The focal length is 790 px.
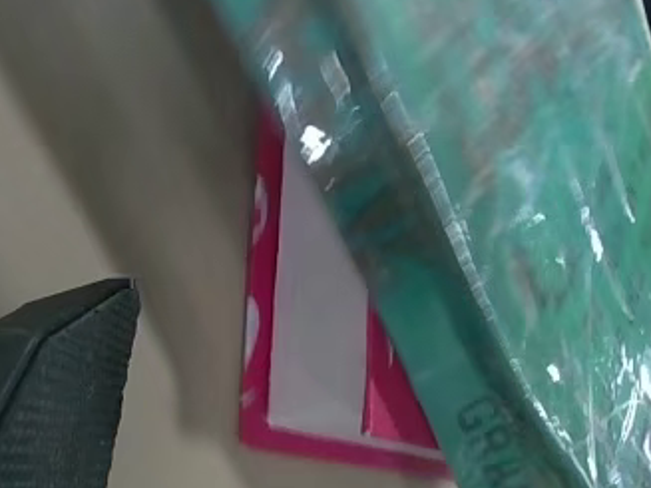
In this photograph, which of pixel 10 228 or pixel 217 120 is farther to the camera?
pixel 217 120

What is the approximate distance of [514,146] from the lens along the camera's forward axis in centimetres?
14.3

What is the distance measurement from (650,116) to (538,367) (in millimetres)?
120

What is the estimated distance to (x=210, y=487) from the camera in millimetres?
141

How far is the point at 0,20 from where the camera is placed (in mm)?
120

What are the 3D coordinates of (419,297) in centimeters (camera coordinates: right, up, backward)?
(1.5, -0.9, -12.9)

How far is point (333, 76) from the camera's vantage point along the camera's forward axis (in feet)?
0.376

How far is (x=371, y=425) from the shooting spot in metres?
0.162

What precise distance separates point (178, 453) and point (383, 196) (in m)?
0.057

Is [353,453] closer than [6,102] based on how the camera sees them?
No

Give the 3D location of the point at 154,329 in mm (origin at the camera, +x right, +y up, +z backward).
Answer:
(-29, -15, -135)

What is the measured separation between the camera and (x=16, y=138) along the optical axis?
0.388 ft

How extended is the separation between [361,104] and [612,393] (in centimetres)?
8.5

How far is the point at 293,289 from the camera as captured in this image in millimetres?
161

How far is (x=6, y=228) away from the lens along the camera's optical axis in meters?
0.114

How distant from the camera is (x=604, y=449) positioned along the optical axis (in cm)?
15.1

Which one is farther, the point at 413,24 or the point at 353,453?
the point at 353,453

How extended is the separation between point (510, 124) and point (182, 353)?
0.072 metres

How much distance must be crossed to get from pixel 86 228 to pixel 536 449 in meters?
0.085

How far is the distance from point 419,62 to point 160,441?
7.5 cm

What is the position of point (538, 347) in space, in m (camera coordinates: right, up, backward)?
(0.037, -0.018, -0.136)
